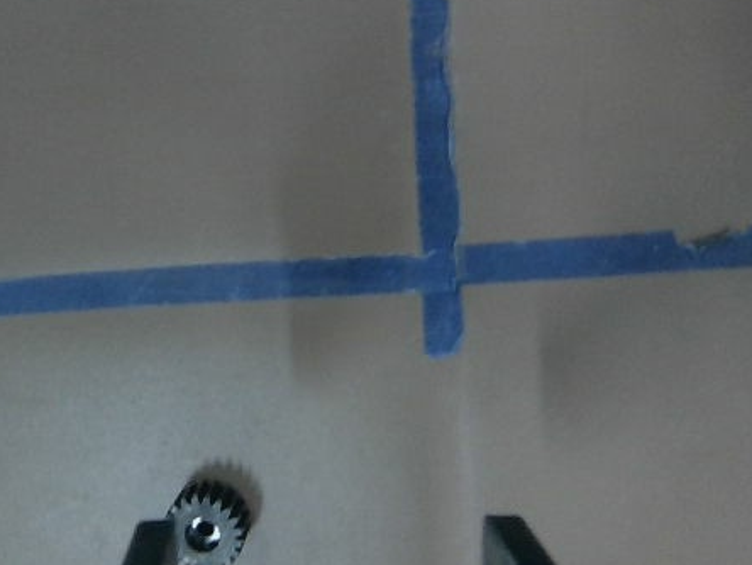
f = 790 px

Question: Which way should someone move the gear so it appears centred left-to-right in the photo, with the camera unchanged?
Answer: right

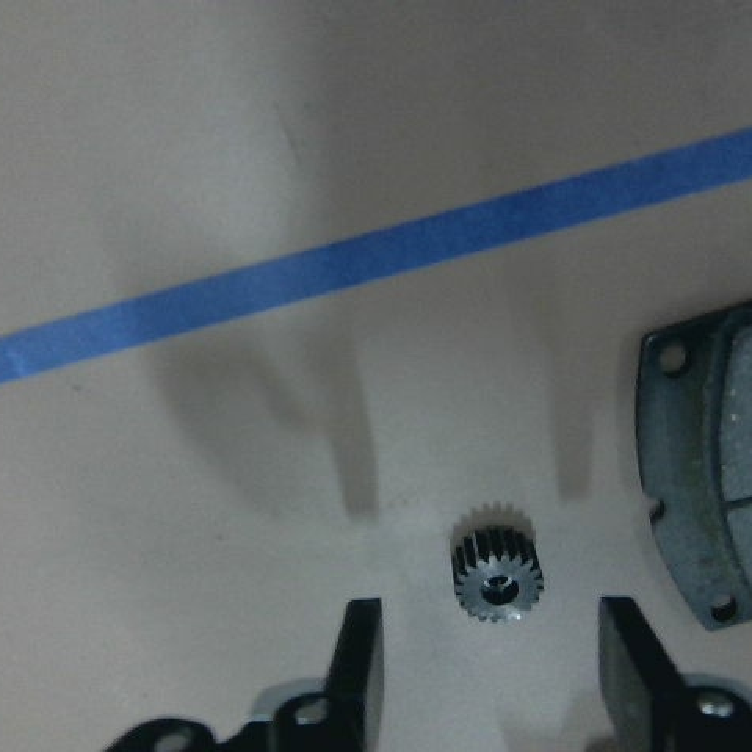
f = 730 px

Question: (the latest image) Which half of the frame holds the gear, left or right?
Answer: right

